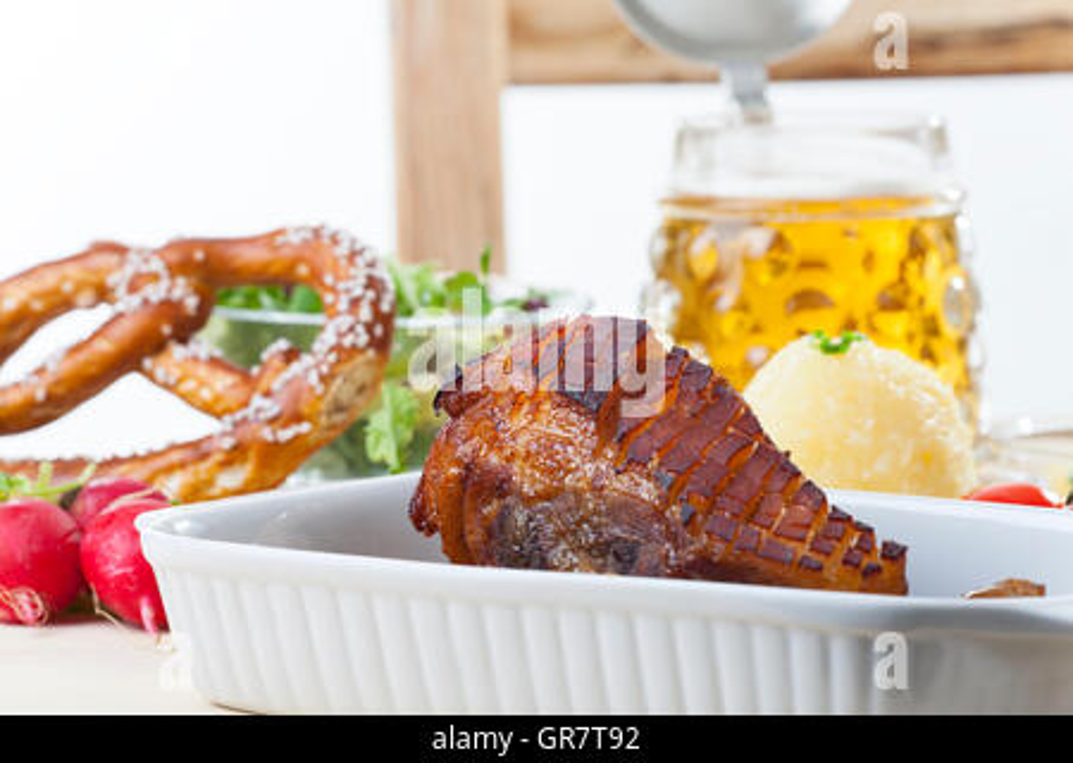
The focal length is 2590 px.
Question: In this photo, does the red radish @ [122, 563] lie less than 200 cm from the point the shot was taken from?
[A] No
[B] Yes
Answer: [B]

Question: how far away is the beer mug from the camera in this shot
[A] 86 cm
[B] 132 cm
Answer: [A]

Question: Which is further off, the potato dumpling or point [1069, 609]?
[A] the potato dumpling
[B] point [1069, 609]
Answer: [A]

Question: Find the distance between point [8, 284] and the camera.
[A] 86 cm
[B] 46 cm
Answer: [A]

